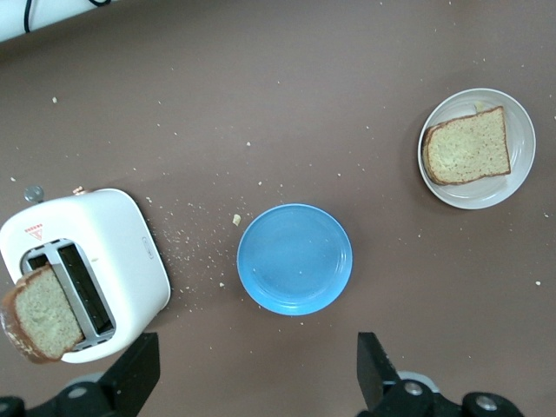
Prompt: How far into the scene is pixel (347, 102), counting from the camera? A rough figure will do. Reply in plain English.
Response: Pixel (347, 102) sits 0.56 m from the camera.

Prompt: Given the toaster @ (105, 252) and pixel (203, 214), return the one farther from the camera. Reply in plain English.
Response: Depth comparison of the toaster @ (105, 252) and pixel (203, 214): the farther is pixel (203, 214).

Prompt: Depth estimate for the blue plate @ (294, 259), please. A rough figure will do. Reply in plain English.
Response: The blue plate @ (294, 259) appears at a camera distance of 0.59 m.

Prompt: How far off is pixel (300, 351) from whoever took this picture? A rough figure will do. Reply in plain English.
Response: The camera is separated from pixel (300, 351) by 0.62 m.

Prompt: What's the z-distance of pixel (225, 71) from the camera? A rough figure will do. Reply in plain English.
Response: In camera coordinates, pixel (225, 71) has a depth of 0.55 m.

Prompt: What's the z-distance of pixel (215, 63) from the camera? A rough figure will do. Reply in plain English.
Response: The distance from the camera to pixel (215, 63) is 0.55 m.

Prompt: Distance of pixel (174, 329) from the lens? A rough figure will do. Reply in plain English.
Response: The camera is separated from pixel (174, 329) by 0.62 m.

